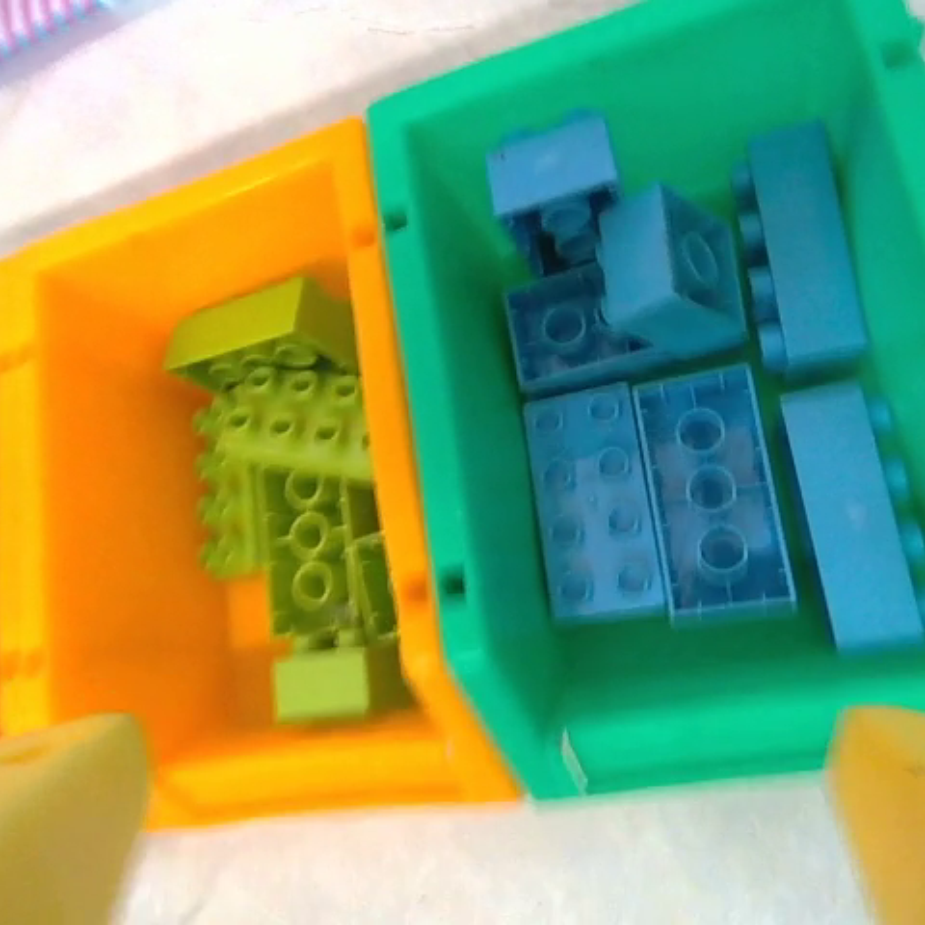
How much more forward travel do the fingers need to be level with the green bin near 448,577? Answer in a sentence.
The gripper's remaining advance to be level with the green bin near 448,577 is 6.9 centimeters.
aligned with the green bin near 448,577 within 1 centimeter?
no
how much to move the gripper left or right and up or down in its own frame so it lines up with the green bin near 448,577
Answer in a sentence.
It's 0.8 centimeters left and 2.2 centimeters down in the gripper's frame.
